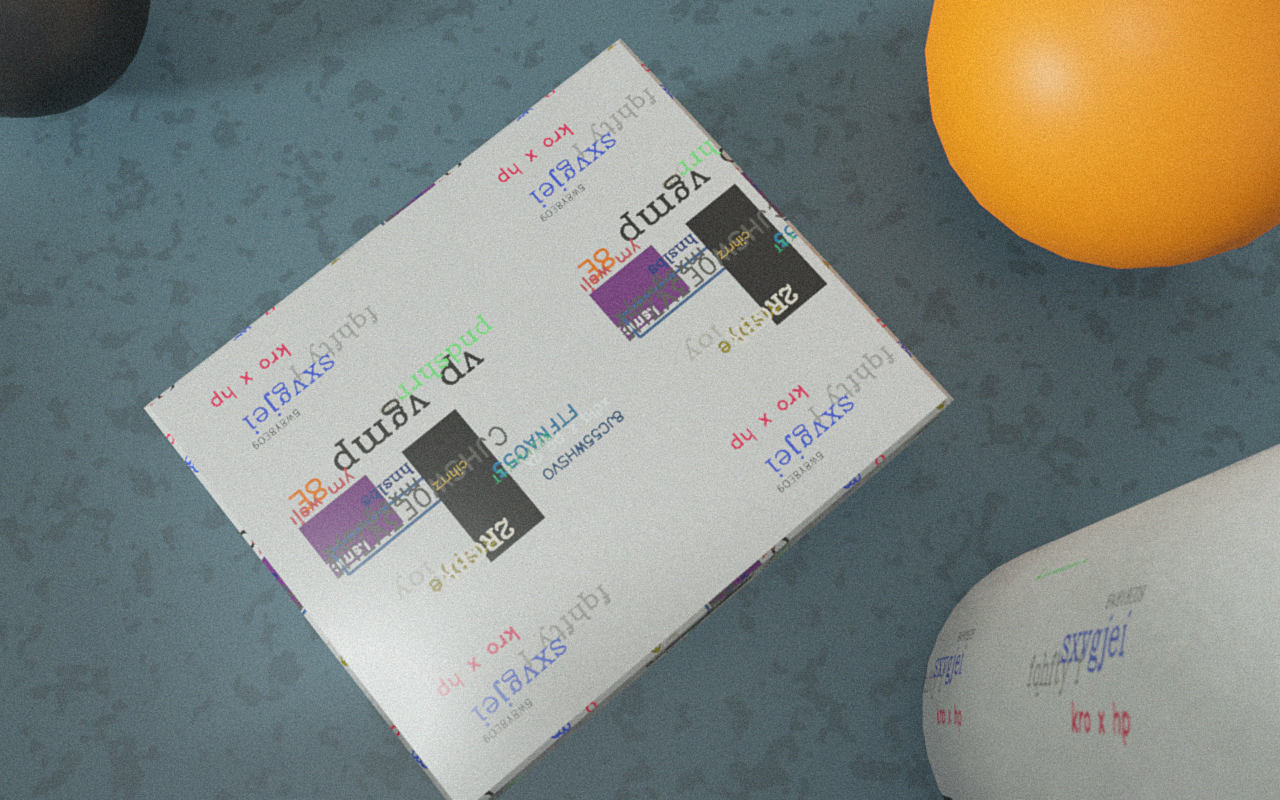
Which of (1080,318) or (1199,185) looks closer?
(1199,185)

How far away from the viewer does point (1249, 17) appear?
0.168m

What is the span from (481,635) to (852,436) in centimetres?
5.8

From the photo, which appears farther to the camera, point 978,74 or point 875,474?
point 875,474

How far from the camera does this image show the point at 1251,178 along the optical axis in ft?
0.578

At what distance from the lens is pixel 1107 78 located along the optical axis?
17.2 cm

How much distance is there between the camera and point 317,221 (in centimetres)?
22.6

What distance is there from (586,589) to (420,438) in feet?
0.104

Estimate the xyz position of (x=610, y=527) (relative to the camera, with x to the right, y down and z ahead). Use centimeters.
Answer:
(-0.4, 1.8, 18.5)

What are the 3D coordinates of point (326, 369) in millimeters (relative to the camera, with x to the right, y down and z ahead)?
(-45, -4, 191)

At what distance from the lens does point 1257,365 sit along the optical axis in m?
0.217

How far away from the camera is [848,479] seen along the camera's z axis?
7.32 inches

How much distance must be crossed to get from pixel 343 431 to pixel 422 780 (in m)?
0.057

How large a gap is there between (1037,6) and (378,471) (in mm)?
109

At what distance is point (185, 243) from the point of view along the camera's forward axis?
225 mm

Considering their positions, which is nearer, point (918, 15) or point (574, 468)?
point (574, 468)

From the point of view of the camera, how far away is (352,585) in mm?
184
